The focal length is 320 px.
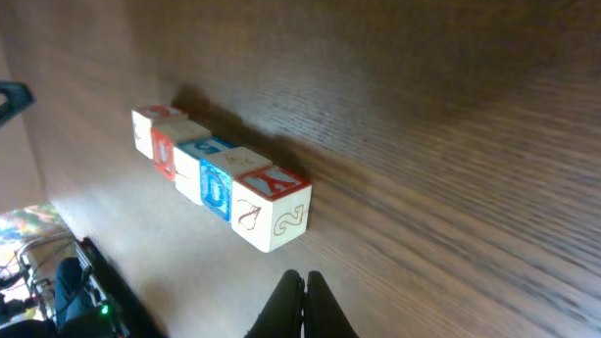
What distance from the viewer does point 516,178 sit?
0.343 ft

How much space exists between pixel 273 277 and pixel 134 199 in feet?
0.75

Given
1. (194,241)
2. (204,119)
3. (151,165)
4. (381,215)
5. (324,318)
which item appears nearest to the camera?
(324,318)

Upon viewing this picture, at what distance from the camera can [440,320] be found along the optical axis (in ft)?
0.45

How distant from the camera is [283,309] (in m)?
0.07

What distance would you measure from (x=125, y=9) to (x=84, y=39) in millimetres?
123

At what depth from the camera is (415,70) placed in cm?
11.8

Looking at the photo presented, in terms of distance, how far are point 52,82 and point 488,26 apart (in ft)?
1.93

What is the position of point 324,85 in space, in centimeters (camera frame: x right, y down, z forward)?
(1.1, -3.8, 14.7)

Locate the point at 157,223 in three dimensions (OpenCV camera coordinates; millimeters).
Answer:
(-150, 58, 333)

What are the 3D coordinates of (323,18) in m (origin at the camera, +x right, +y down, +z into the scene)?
(0.010, -0.066, 0.139)

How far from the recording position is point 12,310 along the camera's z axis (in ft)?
5.37

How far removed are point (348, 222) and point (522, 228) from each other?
73mm

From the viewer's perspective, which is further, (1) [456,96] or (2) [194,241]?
(2) [194,241]

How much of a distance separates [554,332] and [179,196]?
260 millimetres

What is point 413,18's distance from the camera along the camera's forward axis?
0.11 m

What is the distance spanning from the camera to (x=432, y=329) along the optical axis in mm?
141

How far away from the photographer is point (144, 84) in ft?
0.89

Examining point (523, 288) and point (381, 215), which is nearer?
point (523, 288)

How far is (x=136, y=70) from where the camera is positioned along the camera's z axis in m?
0.28

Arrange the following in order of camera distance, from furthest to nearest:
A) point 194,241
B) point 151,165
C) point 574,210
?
point 151,165 → point 194,241 → point 574,210

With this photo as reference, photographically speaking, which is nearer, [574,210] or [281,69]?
[574,210]

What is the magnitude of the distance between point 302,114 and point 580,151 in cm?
10.8
